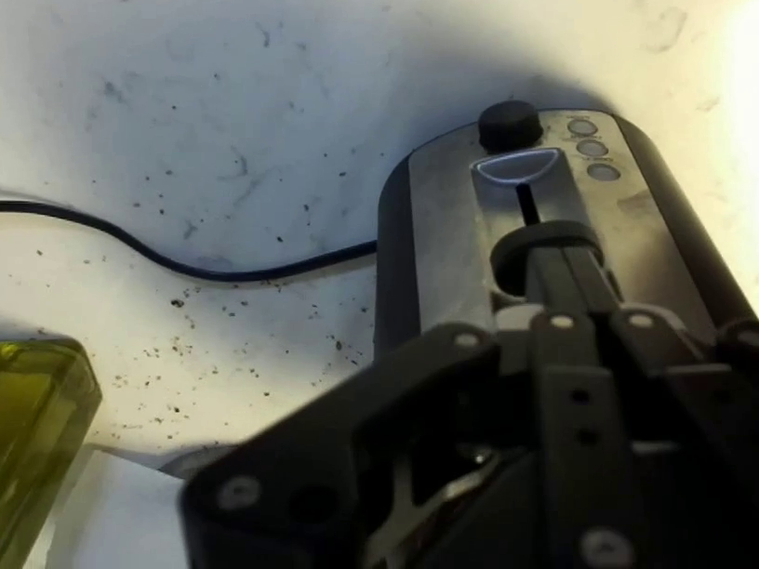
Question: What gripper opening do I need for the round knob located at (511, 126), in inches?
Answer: ~1.1 inches

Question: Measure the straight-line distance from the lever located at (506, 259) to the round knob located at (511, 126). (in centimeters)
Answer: ~9.8 centimeters

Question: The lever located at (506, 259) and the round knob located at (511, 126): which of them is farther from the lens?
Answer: the round knob

